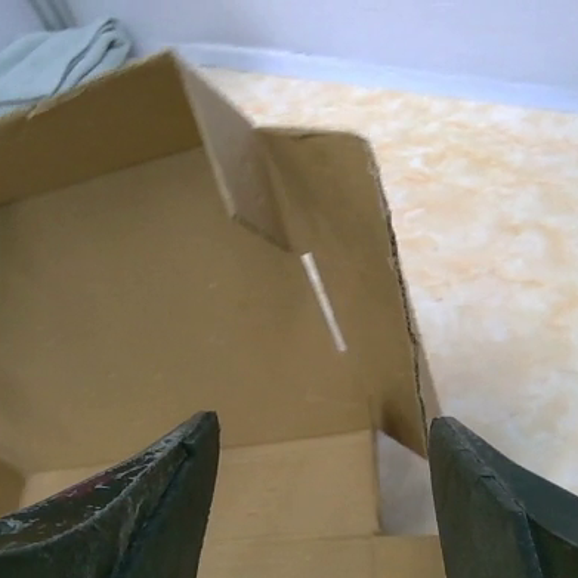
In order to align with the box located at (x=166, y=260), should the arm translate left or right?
left
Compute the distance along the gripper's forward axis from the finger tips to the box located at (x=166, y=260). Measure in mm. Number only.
134
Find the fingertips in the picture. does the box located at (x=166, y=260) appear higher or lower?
higher
